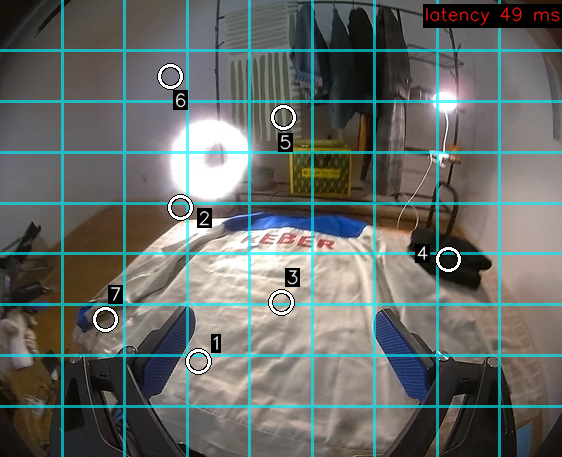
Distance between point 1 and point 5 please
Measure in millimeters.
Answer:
1162 mm.
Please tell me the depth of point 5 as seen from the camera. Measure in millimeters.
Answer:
1036 mm.
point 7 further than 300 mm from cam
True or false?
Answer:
True.
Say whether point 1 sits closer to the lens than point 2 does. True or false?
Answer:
True.
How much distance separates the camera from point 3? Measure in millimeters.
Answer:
423 mm.
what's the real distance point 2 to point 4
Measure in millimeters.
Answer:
1953 mm.
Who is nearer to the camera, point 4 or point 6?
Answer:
Point 4.
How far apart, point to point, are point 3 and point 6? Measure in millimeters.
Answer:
2094 mm.
